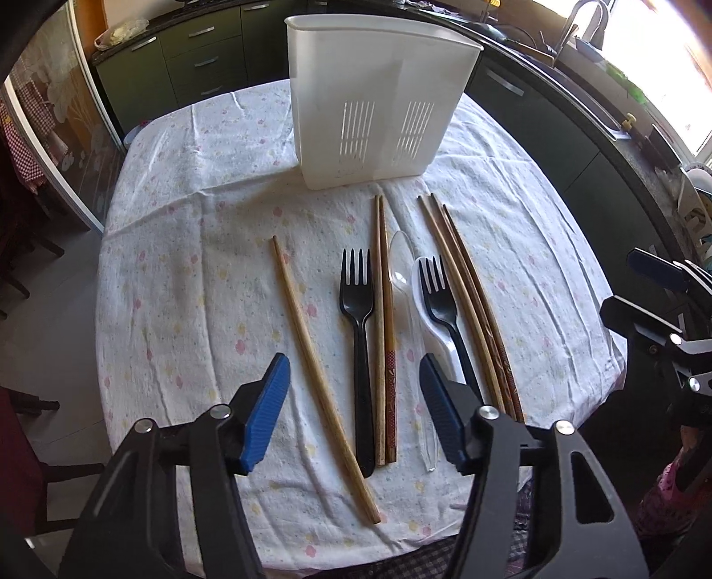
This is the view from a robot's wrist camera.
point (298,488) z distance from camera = 15.3 centimeters.
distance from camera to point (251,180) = 24.7 centimeters.
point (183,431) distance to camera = 6.6 centimeters.
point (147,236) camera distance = 21.3 centimeters.
